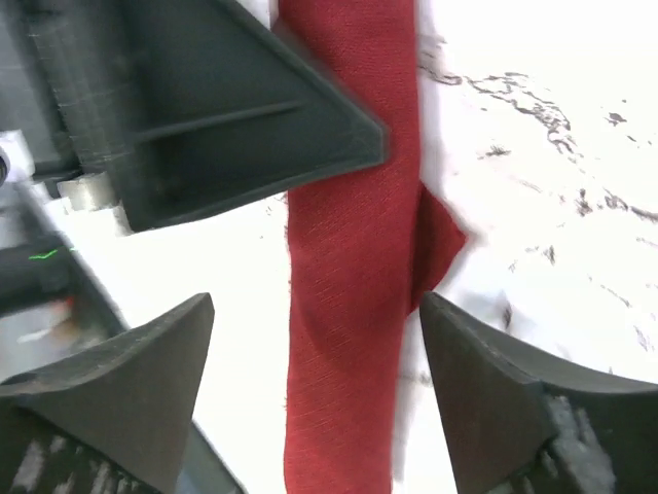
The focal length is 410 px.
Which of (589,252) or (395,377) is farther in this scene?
(395,377)

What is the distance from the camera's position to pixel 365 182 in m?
0.155

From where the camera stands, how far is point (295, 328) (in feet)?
0.597

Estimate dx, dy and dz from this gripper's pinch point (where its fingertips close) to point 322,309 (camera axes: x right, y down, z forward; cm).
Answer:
(0.2, 0.6, 2.1)

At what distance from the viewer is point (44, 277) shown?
1.211ft

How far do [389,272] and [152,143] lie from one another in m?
0.098

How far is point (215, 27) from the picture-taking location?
107 millimetres

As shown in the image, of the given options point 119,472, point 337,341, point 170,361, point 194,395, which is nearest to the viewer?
point 119,472

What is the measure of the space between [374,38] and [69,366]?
135 mm

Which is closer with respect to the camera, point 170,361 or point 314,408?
point 170,361

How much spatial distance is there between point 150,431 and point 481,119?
145 millimetres

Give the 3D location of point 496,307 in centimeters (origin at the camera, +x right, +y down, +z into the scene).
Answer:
(6.6, 2.3, 16.1)

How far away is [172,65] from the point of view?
106mm

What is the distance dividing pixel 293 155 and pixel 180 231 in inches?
5.95

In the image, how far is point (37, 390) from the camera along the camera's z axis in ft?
0.213

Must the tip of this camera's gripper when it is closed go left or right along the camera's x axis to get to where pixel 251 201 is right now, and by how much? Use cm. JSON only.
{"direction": "left", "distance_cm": 2.0}

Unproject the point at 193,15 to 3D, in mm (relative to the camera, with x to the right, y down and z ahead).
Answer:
(-36, -60, 104)

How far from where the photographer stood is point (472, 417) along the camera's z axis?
9.6cm

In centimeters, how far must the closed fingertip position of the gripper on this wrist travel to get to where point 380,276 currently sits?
3.1

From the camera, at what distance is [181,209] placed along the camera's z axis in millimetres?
117

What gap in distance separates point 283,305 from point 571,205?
0.146 meters

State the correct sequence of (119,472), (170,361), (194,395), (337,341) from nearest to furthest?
(119,472)
(170,361)
(194,395)
(337,341)

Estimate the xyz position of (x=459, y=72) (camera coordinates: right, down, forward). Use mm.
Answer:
(47, -66, 149)

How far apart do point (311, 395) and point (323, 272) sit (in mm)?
59

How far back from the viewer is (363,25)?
0.464 ft

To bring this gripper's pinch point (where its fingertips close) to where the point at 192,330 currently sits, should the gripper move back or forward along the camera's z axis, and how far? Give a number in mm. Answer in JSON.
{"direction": "back", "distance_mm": 21}

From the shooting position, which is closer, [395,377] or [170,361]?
[170,361]
